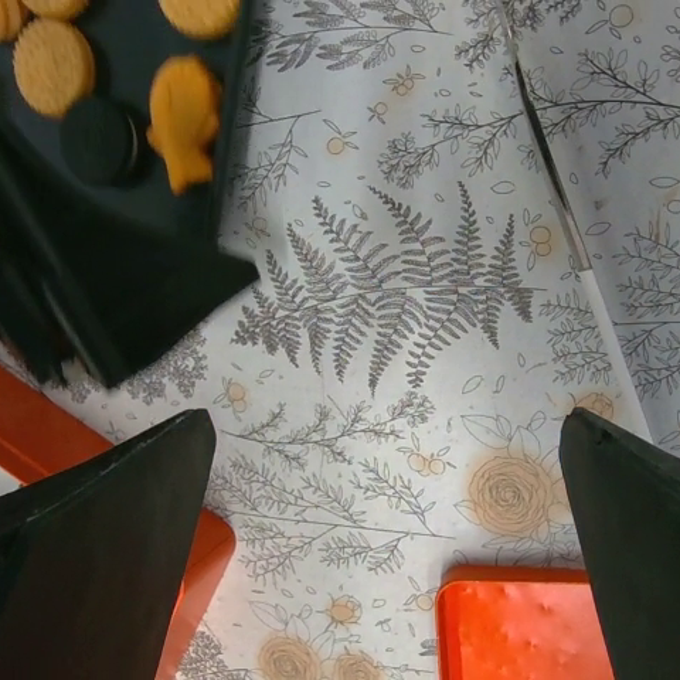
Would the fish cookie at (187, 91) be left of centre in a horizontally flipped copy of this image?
no
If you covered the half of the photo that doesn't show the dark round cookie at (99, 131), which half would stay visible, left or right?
left
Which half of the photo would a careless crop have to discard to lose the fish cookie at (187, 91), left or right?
left
